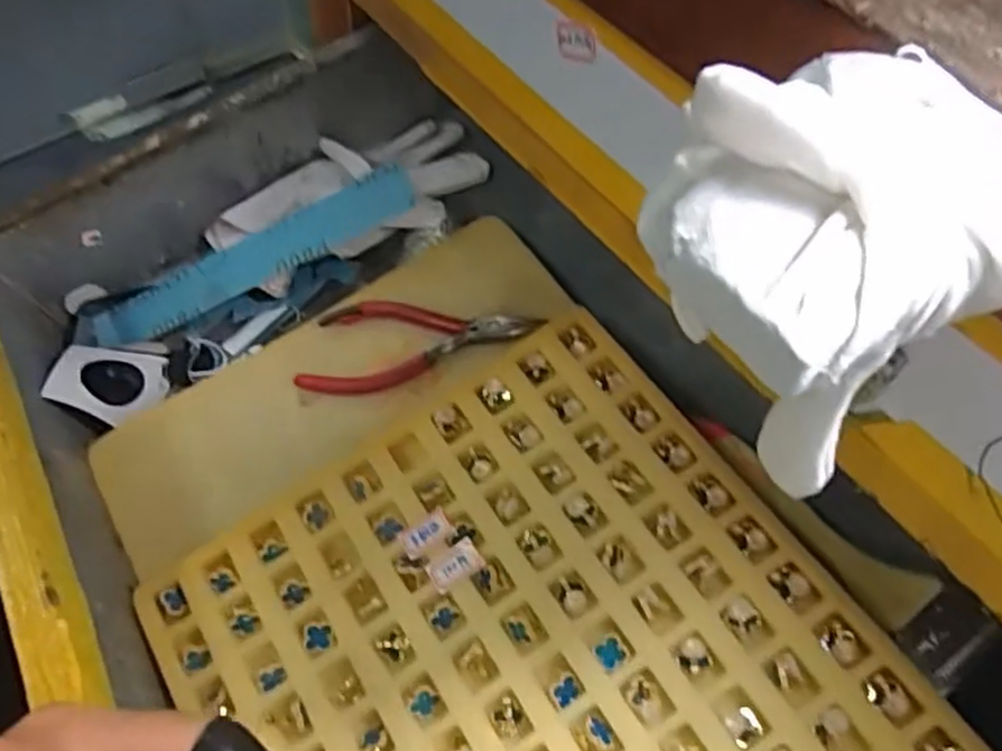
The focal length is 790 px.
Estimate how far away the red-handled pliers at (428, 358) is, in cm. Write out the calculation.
Edge pixels: (317, 322), (547, 322)
True span across the view ≈ 12.3 cm
Span in pixels = 547 − 317 = 230 px
Distance = focal length × true span / span in pixels = 790 × 12.3 / 230 = 42.2 cm
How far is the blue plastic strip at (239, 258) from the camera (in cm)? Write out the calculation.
Edge pixels: (92, 342), (410, 181)
True span across the view ≈ 20.6 cm
Span in pixels = √((410 − 92)² + (342 − 181)²) = 356 px
Distance = focal length × true span / span in pixels = 790 × 20.6 / 356 = 45.7 cm
